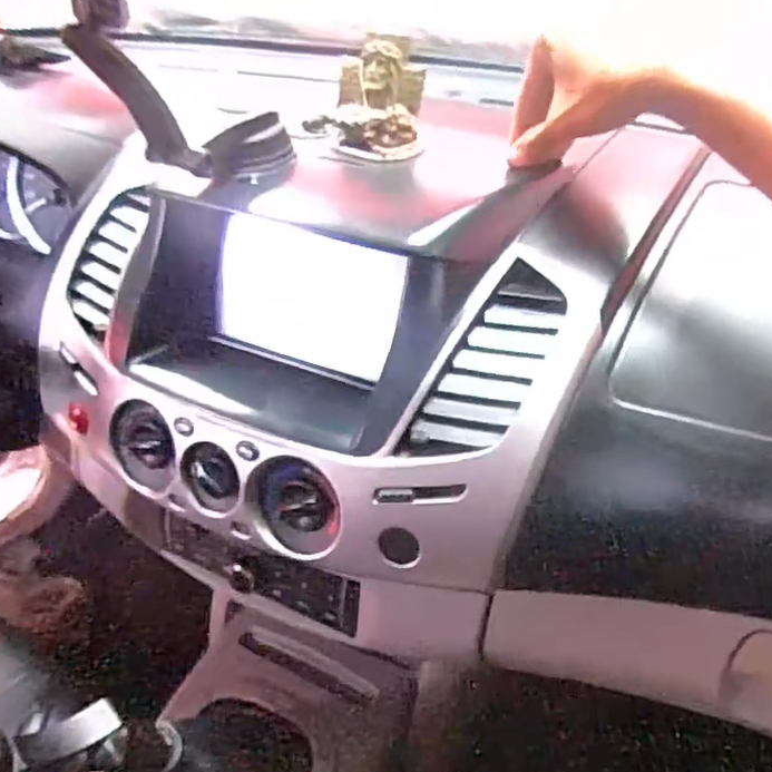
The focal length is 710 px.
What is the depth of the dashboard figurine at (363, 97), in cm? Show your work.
Endpoints: (372, 33), (372, 161)
Physical span: about 9.0 cm
Span in pixels = 161 - 33 = 128 px
Distance = focal length * physical span / span in pixels = 710 * 9.0 / 128 = 49.9 cm
